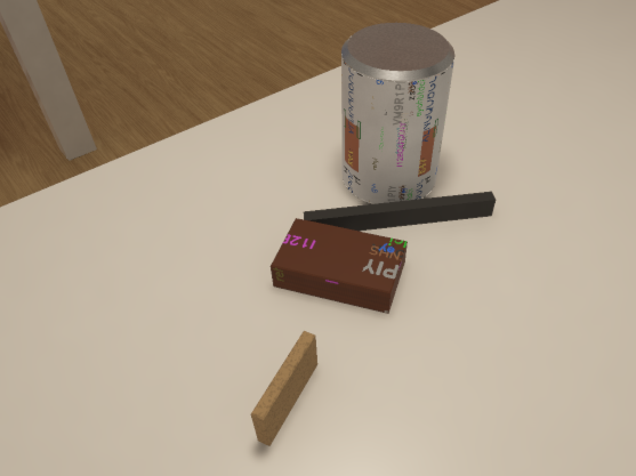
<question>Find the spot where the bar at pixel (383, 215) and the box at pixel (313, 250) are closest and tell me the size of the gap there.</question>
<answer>about 0.4 cm</answer>
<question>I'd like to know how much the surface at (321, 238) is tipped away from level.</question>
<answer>about 0 degrees</answer>
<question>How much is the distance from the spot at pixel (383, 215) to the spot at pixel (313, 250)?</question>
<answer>about 6.5 cm</answer>
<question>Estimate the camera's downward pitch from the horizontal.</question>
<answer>about 45 degrees</answer>
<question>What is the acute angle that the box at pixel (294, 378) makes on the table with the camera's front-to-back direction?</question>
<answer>about 29 degrees</answer>
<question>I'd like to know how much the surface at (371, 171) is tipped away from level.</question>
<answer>about 90 degrees</answer>
